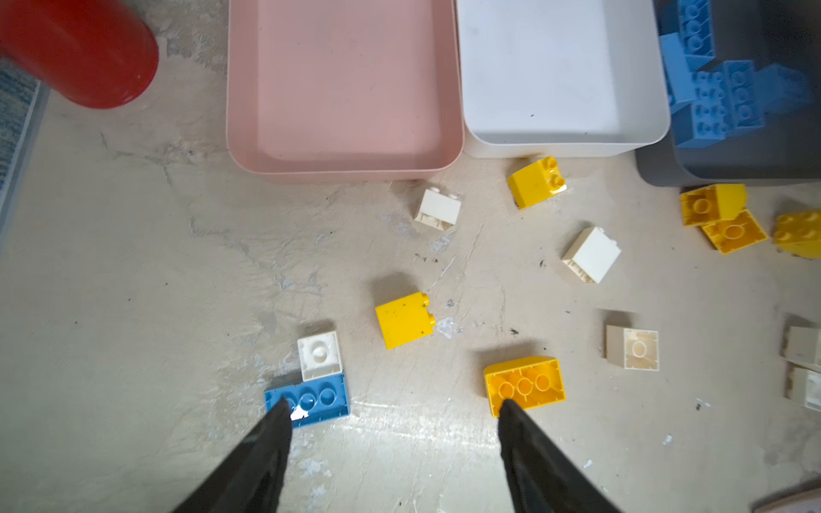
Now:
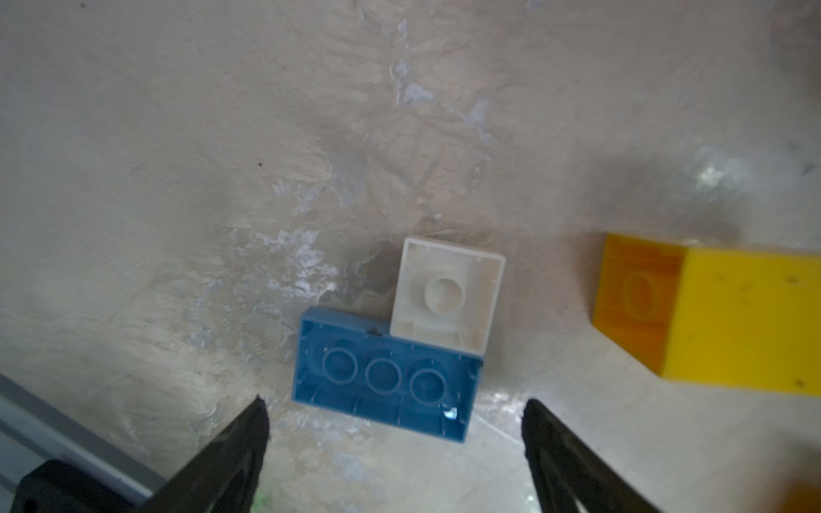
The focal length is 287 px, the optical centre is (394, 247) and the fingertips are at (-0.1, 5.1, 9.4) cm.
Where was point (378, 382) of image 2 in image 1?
[306, 407]
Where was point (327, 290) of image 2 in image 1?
[273, 377]
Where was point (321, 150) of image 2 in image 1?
[254, 318]
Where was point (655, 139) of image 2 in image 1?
[375, 267]
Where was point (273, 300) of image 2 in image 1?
[248, 395]
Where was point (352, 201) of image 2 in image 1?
[273, 334]
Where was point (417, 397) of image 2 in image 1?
[325, 404]
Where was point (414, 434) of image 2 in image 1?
[330, 423]
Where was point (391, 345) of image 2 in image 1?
[306, 385]
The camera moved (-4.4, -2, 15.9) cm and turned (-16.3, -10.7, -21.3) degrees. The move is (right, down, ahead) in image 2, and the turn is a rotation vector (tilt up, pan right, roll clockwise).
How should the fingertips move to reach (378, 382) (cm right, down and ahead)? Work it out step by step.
Match in image 1: (306, 407)
Lens distortion: small, but non-square pixels can throw off triangulation
Depth by eye ≈ 10.3 cm
Right of the camera ≈ -0.6 cm
Down from the camera ≈ 4.5 cm
From the fingertips = (right, down, depth) - fingertips = (-0.6, 4.5, 10.3) - (-0.1, 5.1, 9.4) = (-0.5, -0.6, 0.9) cm
Between the fingers? maybe
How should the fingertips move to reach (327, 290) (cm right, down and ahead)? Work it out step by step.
Match in image 1: (273, 377)
Lens distortion: small, but non-square pixels can throw off triangulation
Depth by eye ≈ 11.1 cm
Right of the camera = (x - centre x) · depth / focal length = (327 - 394) · 11.1 / 287 = -2.6 cm
Down from the camera = (y - centre y) · depth / focal length = (290 - 247) · 11.1 / 287 = 1.7 cm
From the fingertips = (right, down, depth) - fingertips = (-2.6, 1.7, 11.1) - (-0.1, 5.1, 9.4) = (-2.5, -3.4, 1.7) cm
Between the fingers? no
